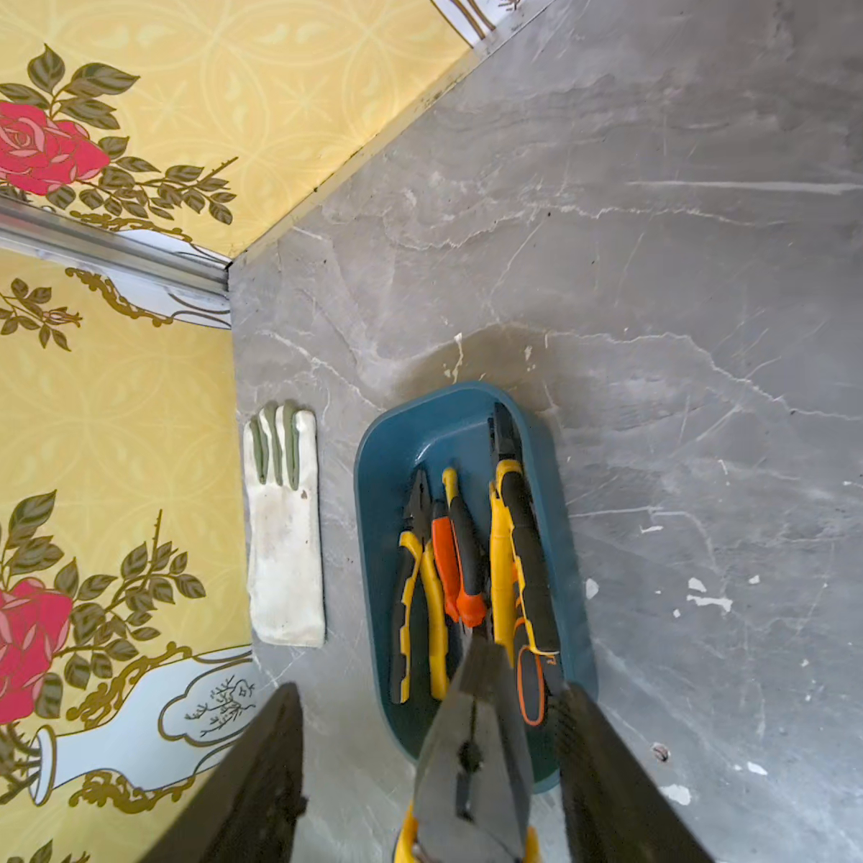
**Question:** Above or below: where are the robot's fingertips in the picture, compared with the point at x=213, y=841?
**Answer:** Above.

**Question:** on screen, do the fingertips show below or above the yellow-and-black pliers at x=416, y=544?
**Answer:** Below.

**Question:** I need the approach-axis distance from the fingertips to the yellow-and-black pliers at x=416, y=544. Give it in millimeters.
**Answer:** 249 mm.

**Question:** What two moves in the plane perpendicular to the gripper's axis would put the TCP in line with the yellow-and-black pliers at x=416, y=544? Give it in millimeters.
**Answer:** Left: 4 mm, then down: 159 mm.

